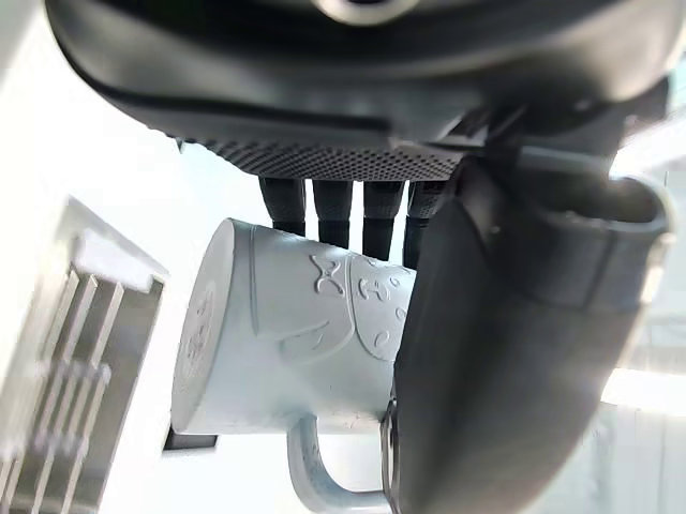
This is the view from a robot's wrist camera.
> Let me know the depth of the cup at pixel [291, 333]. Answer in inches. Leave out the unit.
3.3
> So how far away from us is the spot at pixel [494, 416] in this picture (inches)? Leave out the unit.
2.1
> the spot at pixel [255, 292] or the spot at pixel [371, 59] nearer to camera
spot at pixel [371, 59]
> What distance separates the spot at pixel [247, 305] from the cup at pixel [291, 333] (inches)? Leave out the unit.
0.5
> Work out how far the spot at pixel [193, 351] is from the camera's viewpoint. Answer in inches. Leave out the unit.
3.7
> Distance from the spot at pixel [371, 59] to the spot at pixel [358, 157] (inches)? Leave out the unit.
1.3
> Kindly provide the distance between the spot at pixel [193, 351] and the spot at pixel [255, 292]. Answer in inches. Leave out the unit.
1.2
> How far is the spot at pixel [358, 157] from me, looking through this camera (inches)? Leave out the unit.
2.9
